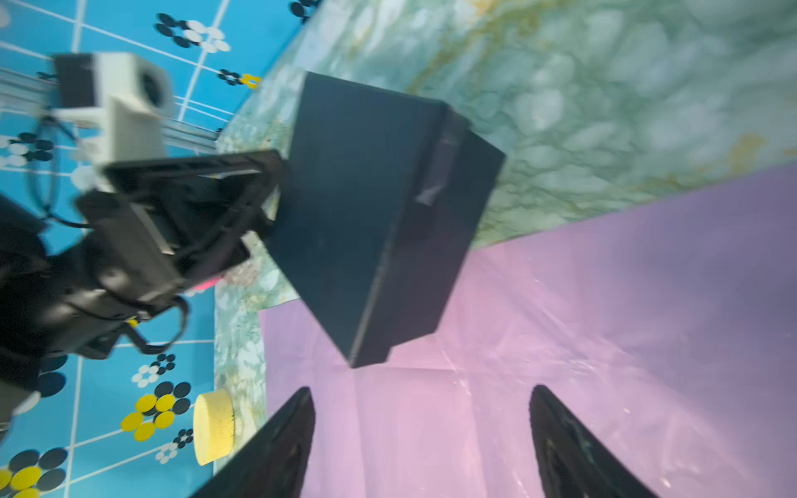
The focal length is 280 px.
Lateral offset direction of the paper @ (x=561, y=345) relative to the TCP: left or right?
right
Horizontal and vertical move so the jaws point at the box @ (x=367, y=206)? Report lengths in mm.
25 millimetres left / 39 millimetres up
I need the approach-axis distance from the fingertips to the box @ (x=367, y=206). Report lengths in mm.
about 75 millimetres
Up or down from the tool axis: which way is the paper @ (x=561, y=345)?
down
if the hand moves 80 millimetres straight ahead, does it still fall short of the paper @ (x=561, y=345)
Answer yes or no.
no
